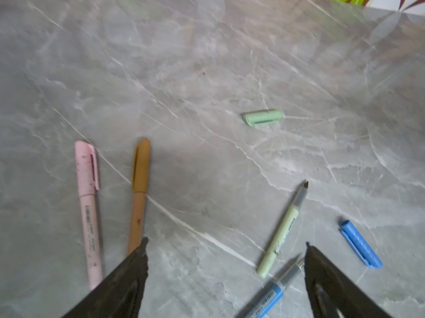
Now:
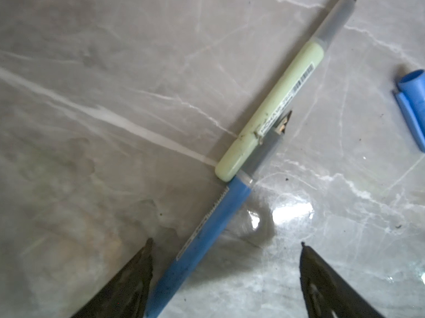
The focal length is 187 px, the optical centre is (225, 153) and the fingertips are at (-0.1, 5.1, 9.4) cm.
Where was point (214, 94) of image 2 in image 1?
[252, 228]
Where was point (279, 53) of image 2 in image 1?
[279, 210]
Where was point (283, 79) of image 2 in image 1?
[283, 223]
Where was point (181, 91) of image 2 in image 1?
[238, 226]
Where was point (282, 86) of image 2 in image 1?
[283, 227]
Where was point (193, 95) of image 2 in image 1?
[243, 228]
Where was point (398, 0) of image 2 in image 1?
[331, 187]
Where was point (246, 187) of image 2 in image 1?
[281, 290]
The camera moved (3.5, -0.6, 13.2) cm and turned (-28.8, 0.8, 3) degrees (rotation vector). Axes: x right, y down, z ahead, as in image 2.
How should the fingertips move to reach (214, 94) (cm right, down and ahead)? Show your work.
In image 1: (252, 228)
Lens distortion: small
Without the rotation = (252, 228) rotated by (28.8, -0.8, -3) degrees = (249, 129)
Parallax in x = 249 − 214 = 35 px
Pixels from centre = 249 − 225 = 24 px
Depth = (focal length × move right − pixels from centre × move ahead) / parallax = (187 × 3.5 − 24 × 13.2) / 35 = (654.5 − 316.8) / 35 = 337.7 / 35 = 9.6 cm
Right of the camera ≈ -0.6 cm
Down from the camera ≈ -2.8 cm
Offset = (right, down, depth) − fingertips = (-0.6, -2.8, 9.6) − (-0.1, 5.1, 9.4) = (-0.5, -7.9, 0.2) cm
Between the fingers? no
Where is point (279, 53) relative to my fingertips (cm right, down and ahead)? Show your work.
In image 1: (279, 210)
Lens distortion: small, but non-square pixels can throw off triangulation
Estimated depth ≈ 10.1 cm
Right of the camera ≈ 2.9 cm
Down from the camera ≈ -5.1 cm
Offset = (right, down, depth) − fingertips = (2.9, -5.1, 10.1) − (-0.1, 5.1, 9.4) = (3.0, -10.2, 0.7) cm
Between the fingers? no
